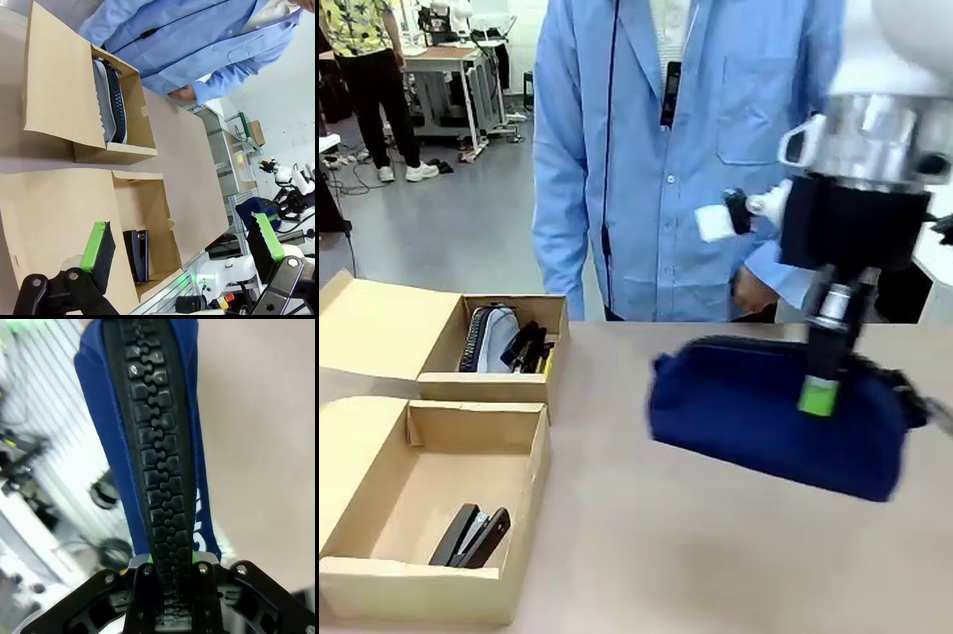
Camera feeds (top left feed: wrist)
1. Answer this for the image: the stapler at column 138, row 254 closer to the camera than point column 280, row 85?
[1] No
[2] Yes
2
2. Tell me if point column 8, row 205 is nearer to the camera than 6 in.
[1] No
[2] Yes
1
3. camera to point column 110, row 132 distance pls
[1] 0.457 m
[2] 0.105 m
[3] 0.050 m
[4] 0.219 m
1
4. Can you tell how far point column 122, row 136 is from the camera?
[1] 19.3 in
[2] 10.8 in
1
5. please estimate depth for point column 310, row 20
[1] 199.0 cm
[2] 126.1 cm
1
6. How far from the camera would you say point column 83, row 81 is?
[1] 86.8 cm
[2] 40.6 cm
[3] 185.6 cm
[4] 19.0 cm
2
